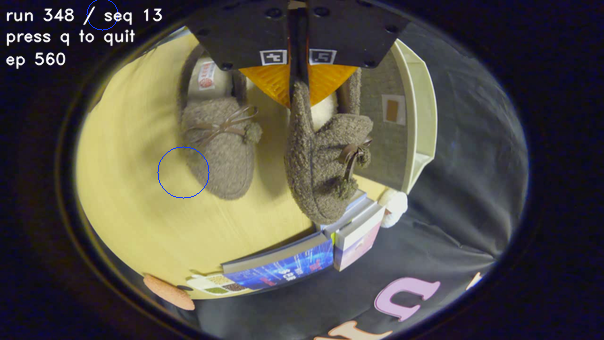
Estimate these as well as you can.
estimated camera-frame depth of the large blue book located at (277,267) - 26.6 cm
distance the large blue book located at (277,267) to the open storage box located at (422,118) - 48.6 cm
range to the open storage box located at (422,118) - 23.9 cm
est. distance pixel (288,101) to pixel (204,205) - 21.1 cm
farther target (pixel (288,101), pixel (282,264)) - pixel (282,264)
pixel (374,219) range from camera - 32.9 cm
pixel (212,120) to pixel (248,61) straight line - 8.0 cm
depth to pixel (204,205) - 20.5 cm
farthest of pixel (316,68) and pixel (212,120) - pixel (212,120)
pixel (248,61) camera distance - 6.2 cm
